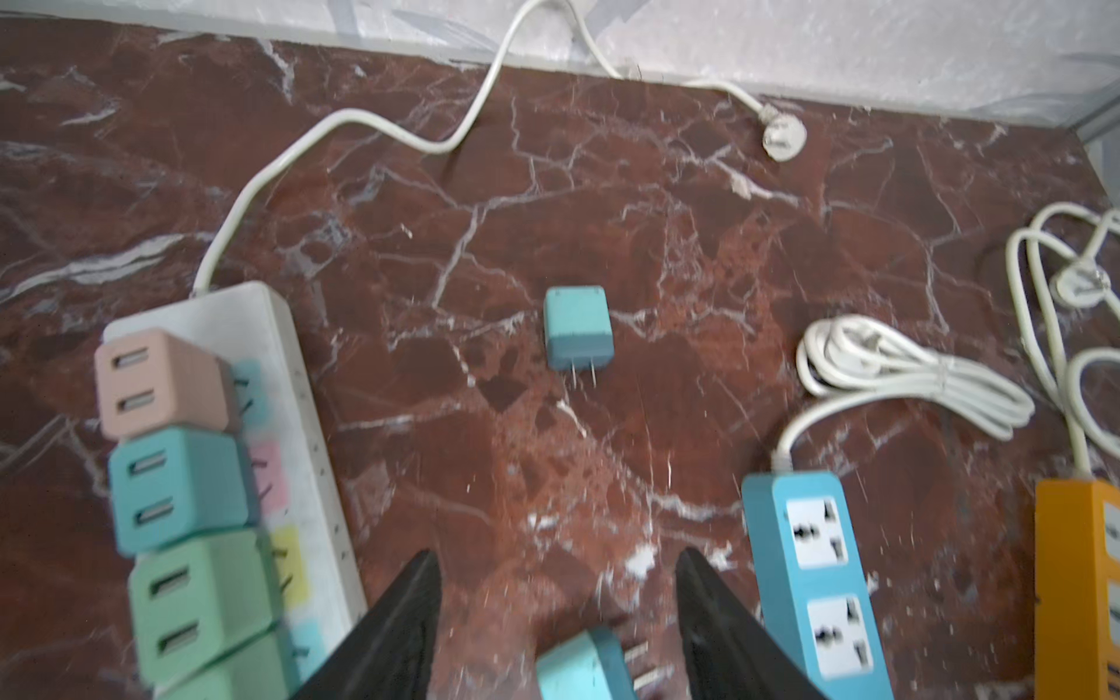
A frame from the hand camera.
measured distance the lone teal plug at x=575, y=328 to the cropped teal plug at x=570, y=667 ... 17 centimetres
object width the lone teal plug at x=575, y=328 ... 4 centimetres
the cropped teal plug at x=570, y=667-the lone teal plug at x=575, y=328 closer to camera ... The cropped teal plug
